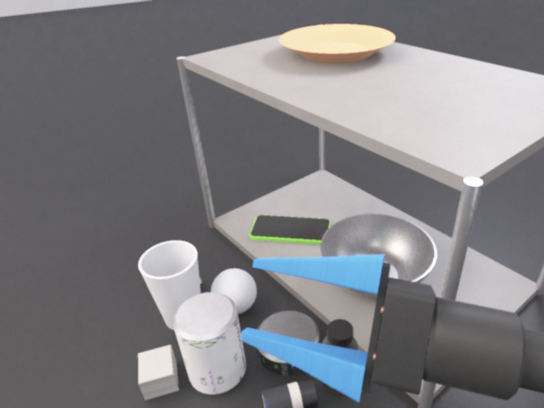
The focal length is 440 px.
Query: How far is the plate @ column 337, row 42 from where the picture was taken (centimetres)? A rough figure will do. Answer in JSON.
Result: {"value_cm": 68}
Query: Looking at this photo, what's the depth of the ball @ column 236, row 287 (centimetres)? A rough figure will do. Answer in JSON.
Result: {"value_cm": 62}
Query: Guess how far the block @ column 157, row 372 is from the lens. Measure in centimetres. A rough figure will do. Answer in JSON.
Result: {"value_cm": 54}
